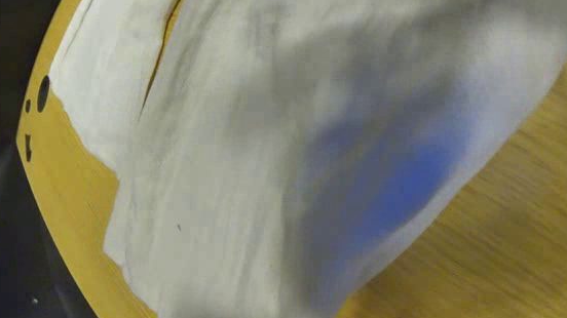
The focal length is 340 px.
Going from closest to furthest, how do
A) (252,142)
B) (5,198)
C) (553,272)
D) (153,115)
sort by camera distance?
1. (553,272)
2. (252,142)
3. (153,115)
4. (5,198)

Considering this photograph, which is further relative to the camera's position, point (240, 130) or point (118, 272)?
point (118, 272)

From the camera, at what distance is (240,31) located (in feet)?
0.500

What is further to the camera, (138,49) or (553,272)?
(138,49)

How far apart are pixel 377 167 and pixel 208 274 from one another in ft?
0.330

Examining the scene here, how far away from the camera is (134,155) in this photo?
0.641 feet

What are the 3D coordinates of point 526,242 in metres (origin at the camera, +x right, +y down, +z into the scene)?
(0.078, 0.028, 0.081)

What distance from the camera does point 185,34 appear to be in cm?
17.4

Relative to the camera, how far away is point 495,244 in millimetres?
87

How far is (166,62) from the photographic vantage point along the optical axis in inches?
7.15

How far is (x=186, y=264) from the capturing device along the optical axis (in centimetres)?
15.8

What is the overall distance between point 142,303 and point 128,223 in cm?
6.4

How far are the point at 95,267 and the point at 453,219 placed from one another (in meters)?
0.273

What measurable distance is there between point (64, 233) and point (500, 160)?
36.6 cm

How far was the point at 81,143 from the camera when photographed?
0.260 meters

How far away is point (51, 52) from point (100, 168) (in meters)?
0.285

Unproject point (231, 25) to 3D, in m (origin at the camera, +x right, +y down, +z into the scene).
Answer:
(-0.026, -0.080, 0.157)

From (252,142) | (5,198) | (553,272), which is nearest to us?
(553,272)

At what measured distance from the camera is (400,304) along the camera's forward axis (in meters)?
0.102

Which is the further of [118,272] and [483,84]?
[118,272]

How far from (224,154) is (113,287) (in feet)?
0.561

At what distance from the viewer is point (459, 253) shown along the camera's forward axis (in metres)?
0.093

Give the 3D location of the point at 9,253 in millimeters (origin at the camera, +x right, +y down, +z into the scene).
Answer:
(-496, 177, 416)
